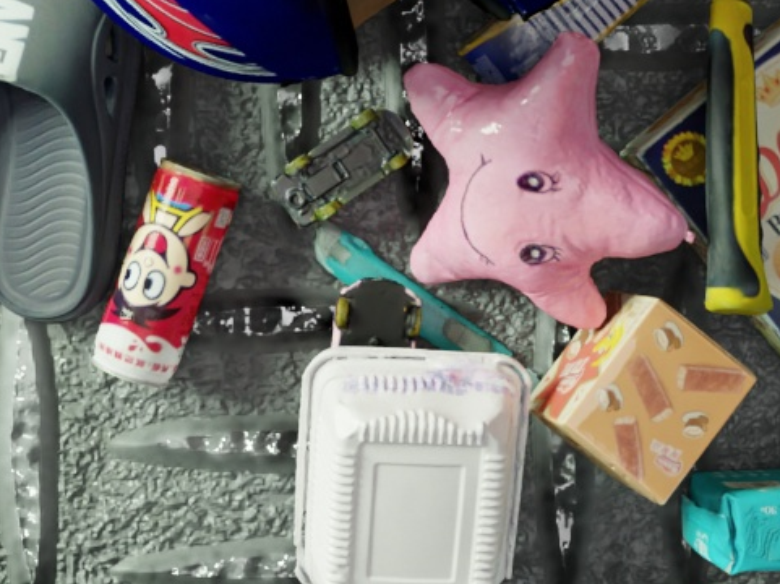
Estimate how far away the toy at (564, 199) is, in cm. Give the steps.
Endpoints: (572, 32), (574, 328)
Real size ≈ 17.1 cm
Apparent size = sqrt((574 - 572)^2 + (328 - 32)^2) = 296 px
Focal length ≈ 1490 px
Depth = focal length * real size / apparent size = 1490 * 17.1 / 296 = 86.1 cm
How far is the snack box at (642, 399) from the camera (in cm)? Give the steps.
Endpoints: (572, 338), (709, 442)
Real size ≈ 10.3 cm
Apparent size = sqrt((709 - 572)^2 + (442 - 338)^2) = 172 px
Depth = focal length * real size / apparent size = 1490 * 10.3 / 172 = 89.2 cm
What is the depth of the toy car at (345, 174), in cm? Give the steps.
Endpoints: (282, 207), (407, 123)
Real size ≈ 9.2 cm
Apparent size = sqrt((407 - 282)^2 + (207 - 123)^2) = 151 px
Depth = focal length * real size / apparent size = 1490 * 9.2 / 151 = 90.8 cm
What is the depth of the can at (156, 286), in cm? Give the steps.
Endpoints: (203, 172), (127, 381)
Real size ≈ 13.6 cm
Apparent size = sqrt((203 - 127)^2 + (381 - 172)^2) = 222 px
Depth = focal length * real size / apparent size = 1490 * 13.6 / 222 = 91.3 cm
